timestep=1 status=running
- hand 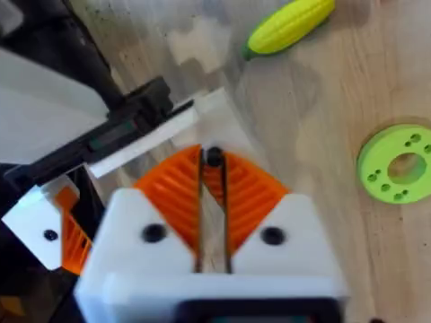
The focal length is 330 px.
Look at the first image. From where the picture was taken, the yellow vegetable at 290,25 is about 29.3 cm away.
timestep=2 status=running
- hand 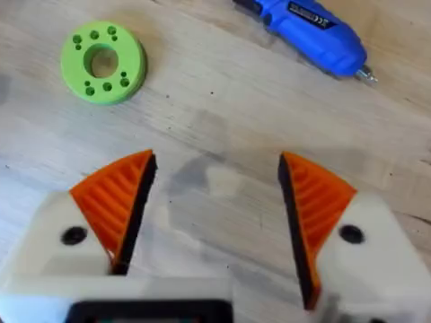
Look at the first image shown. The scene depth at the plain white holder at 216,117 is 18.4 cm.
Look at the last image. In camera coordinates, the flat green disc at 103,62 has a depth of 36.2 cm.
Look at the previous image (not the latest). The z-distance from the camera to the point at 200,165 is 18.3 cm.
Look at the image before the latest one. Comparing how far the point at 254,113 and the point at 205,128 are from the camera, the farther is the point at 254,113.
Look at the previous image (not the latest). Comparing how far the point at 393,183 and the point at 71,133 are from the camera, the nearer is the point at 71,133.
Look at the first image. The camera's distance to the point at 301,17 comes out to 29.1 cm.
